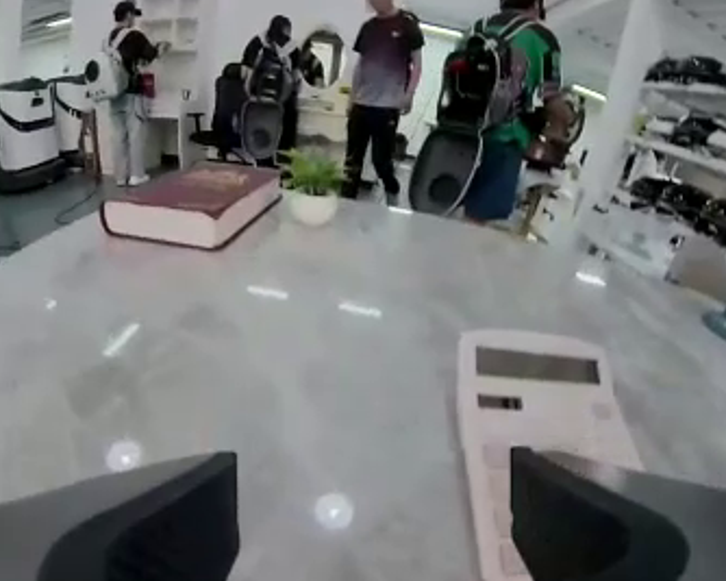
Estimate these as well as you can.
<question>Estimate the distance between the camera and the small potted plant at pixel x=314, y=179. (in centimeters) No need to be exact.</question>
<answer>41 centimeters</answer>
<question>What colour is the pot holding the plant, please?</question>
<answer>White</answer>
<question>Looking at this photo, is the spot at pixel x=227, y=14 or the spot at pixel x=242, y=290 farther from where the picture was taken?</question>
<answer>the spot at pixel x=227, y=14</answer>
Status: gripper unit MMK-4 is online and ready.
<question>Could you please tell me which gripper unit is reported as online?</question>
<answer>MMK-4</answer>
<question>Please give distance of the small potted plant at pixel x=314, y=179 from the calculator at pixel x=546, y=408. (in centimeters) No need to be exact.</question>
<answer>36 centimeters</answer>
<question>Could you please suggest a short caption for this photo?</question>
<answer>Items on a glossy tabletop</answer>
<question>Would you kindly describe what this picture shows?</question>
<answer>A gripper's view of a shiny grey tabletop with a thick red book, a small potted plant and a pale pink calculator, with several people standing in a room behind it.</answer>
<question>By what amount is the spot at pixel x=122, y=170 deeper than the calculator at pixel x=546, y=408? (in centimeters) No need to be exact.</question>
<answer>265 centimeters</answer>
